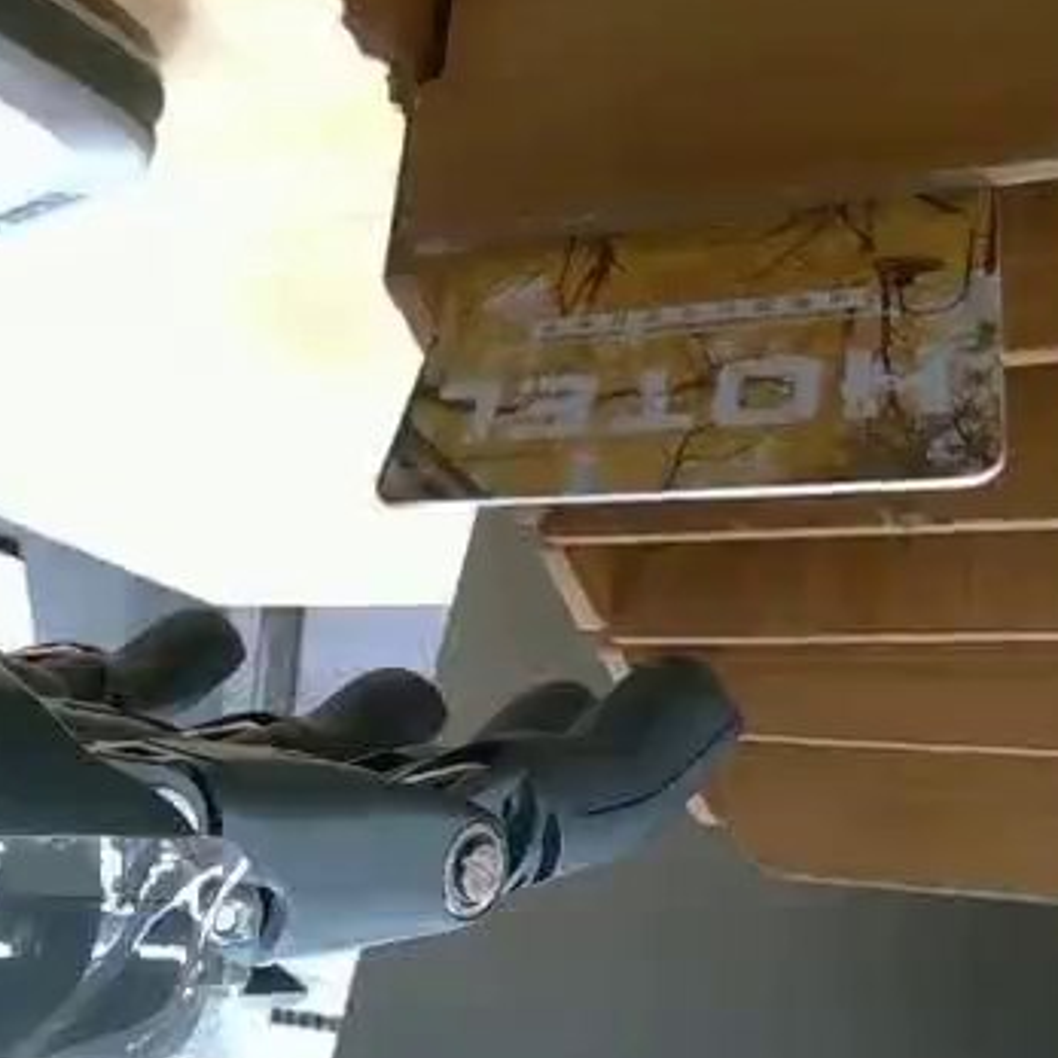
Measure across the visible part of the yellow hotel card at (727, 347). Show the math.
Actual span ≈ 5.3 cm
Endpoints: (425, 362), (998, 335)
Apparent span = √((998 - 425)² + (362 - 335)²) = 574 px
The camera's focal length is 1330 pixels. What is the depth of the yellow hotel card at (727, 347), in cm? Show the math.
Depth = focal length × actual span / apparent span = 1330 × 5.3 / 574 = 12.3 cm
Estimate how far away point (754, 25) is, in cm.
13.8
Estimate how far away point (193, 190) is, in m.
0.302
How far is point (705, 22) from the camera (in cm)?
14.2
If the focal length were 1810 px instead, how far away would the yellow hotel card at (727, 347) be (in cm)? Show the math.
Depth = focal length × actual span / apparent span = 1810 × 5.3 / 574 = 16.7 cm
